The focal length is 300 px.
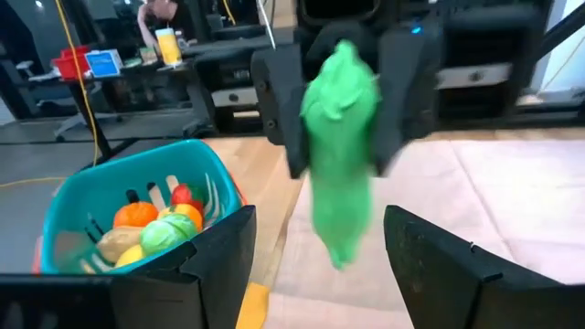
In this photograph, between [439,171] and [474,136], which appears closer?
[439,171]

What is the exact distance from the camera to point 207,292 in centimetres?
6.3

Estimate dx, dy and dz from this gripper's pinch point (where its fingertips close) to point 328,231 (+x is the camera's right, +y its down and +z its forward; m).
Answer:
(0.004, 0.009, 0.020)

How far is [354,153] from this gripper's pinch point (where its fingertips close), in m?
0.03

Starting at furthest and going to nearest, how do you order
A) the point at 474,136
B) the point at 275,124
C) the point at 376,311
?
the point at 474,136
the point at 376,311
the point at 275,124

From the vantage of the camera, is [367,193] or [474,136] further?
[474,136]

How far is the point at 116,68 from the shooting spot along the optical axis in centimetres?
184.7

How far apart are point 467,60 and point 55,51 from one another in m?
4.10

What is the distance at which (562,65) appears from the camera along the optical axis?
90.86 inches

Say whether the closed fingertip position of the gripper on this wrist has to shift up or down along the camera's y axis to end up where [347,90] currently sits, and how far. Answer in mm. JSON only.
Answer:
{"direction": "up", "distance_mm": 49}

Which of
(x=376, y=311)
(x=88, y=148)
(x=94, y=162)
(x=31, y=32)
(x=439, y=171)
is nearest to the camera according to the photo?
(x=376, y=311)

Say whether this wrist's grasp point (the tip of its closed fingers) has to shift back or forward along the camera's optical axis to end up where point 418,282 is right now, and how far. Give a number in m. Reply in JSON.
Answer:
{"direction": "back", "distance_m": 0.029}

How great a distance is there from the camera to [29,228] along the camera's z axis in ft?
6.04

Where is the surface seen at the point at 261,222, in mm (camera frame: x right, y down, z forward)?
(-43, 70, 381)

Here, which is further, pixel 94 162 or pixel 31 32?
pixel 31 32

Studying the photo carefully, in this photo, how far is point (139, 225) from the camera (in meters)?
0.35

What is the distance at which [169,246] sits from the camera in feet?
0.90

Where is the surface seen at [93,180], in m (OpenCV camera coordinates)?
(-0.245, 0.015, 0.356)

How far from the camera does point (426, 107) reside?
15.3cm

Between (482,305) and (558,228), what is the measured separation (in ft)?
1.17

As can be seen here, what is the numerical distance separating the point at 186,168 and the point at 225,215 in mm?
179

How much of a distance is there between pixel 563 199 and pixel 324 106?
0.39 m

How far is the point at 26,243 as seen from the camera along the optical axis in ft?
5.61

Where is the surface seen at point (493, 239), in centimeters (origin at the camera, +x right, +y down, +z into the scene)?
(20.8, 7.6, 30.9)

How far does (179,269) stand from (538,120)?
634 mm

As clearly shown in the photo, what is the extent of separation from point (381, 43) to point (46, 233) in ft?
0.95

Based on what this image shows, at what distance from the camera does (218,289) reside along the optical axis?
0.228 ft
